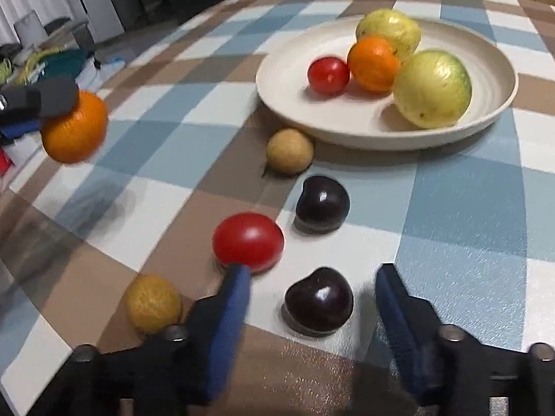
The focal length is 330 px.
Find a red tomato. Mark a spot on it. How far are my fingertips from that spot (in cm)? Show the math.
Where the fingertips would meet: at (313, 282), depth ~ 12.9 cm
Red tomato: at (328, 74), depth ~ 22.9 cm
Forward = object depth - fingertip depth = 22.9 - 12.9 = 10.0 cm
Right of the fingertips ~ 1.2 cm
Down from the fingertips ~ -12.4 cm
Straight-line distance = sqrt(forward**2 + right**2 + down**2) = sqrt(10.0**2 + 1.2**2 + (-12.4)**2) = 16.0 cm
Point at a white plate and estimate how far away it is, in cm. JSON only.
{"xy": [355, 118], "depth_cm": 22.3}
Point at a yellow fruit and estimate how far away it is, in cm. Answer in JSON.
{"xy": [153, 302], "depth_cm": 13.0}
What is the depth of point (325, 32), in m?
0.297
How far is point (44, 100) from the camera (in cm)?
10.3
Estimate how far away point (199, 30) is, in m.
0.476
